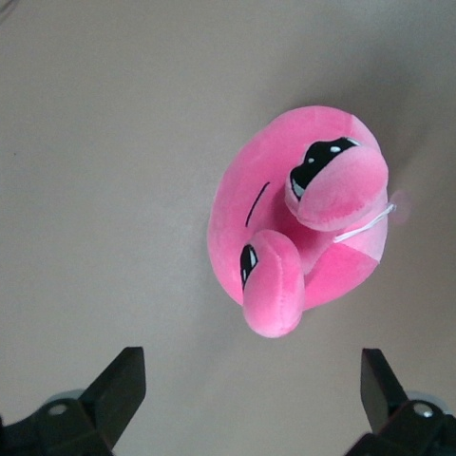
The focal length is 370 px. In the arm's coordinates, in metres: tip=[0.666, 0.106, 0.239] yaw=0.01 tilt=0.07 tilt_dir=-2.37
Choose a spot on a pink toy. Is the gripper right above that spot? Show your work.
Pink toy: at (300, 208)
Going straight down, the gripper lands at: (261, 335)
Gap right in the image ~ 0.023 m
Gap up in the image ~ 0.069 m
Image right, in the arm's axes = (cos(yaw), sin(yaw)) = (cos(0.01), sin(0.01)) = (1.000, 0.010)
Image up, in the arm's axes = (-sin(yaw), cos(yaw)) = (-0.010, 1.000)
Move = gap right * image right + gap up * image up = 0.023 * (1.000, 0.010) + 0.069 * (-0.010, 1.000) = (0.022, 0.069) m
New position = tip + move = (0.666, 0.106) + (0.022, 0.069) = (0.688, 0.175) m
Length of the move = sqrt(0.022**2 + 0.069**2) = 0.072 m
Lined up (within 0.02 m)? 0.072 >= 0.02, so no
